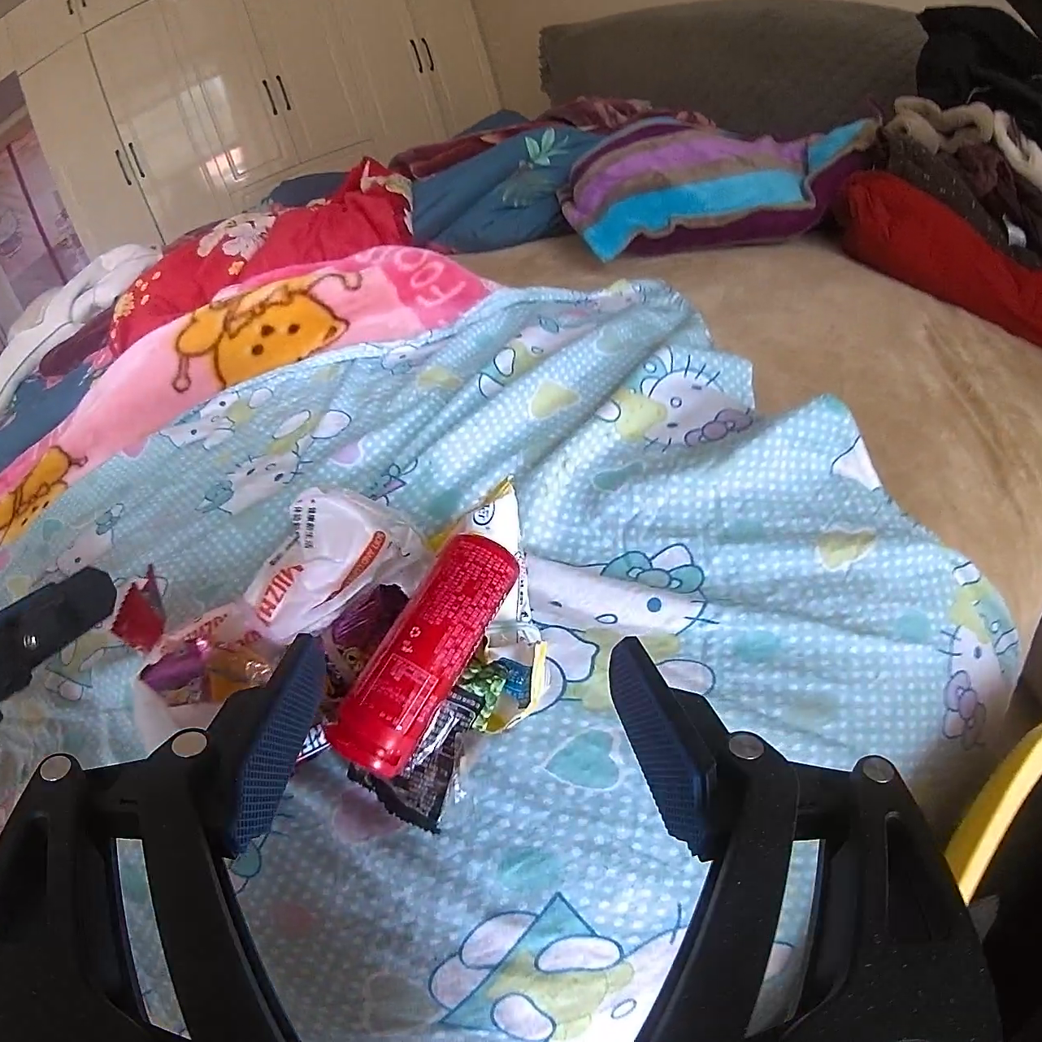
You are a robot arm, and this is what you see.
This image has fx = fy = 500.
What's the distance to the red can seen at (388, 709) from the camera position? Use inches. I'd estimate 6.1 in.
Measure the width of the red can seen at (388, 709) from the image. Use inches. I'd say 1.1 in.
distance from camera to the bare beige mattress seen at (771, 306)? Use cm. That's 40.2 cm.
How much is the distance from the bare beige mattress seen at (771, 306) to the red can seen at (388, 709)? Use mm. Roughly 499 mm.
